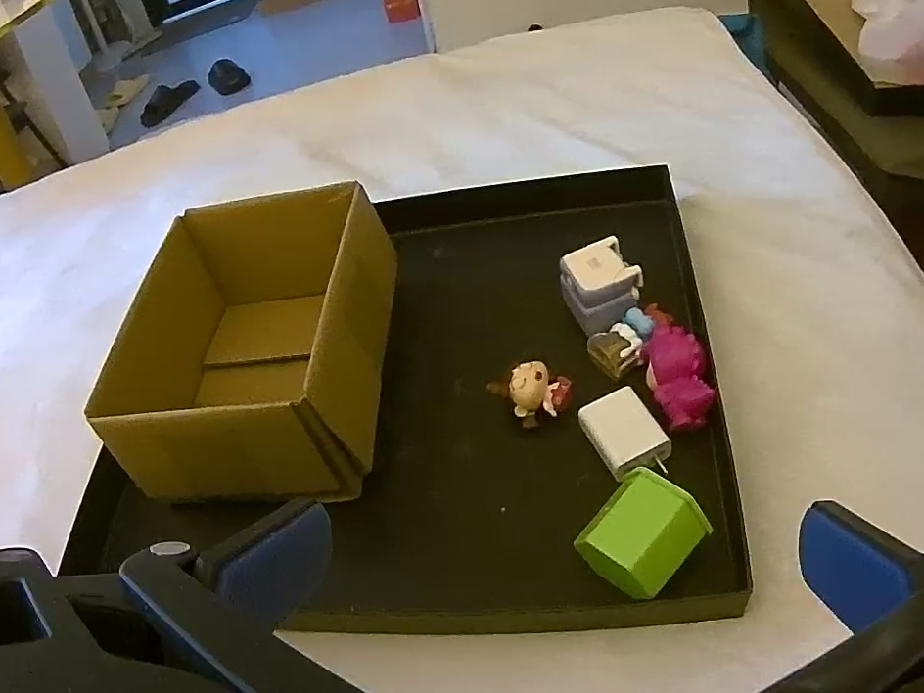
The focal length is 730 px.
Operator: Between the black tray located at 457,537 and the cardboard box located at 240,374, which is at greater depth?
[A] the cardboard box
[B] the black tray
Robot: [A]
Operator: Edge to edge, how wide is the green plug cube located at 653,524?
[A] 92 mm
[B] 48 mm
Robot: [B]
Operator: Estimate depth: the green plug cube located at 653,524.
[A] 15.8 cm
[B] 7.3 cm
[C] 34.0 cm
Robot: [C]
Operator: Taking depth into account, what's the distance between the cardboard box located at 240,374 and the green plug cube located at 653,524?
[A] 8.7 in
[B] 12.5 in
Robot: [B]
